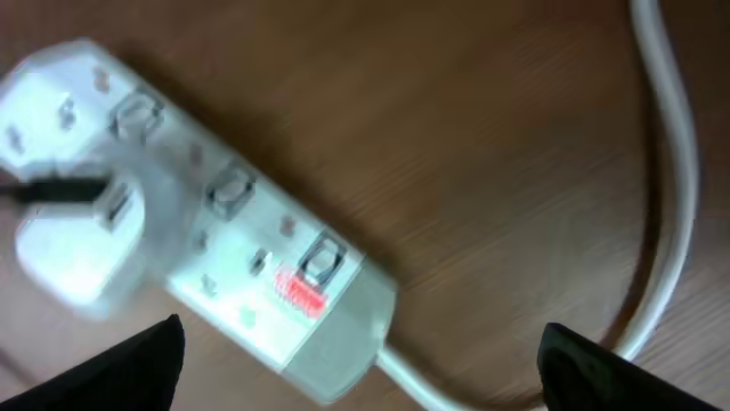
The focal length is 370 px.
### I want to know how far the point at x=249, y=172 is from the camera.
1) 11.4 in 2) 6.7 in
2)

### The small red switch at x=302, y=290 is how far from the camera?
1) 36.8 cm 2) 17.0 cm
2)

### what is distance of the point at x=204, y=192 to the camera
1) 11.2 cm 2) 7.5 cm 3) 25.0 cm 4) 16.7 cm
4)

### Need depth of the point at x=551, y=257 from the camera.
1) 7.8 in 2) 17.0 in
1)

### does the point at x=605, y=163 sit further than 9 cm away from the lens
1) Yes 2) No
1)

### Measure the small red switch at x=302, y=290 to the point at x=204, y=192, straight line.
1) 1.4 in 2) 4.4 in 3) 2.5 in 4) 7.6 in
3)

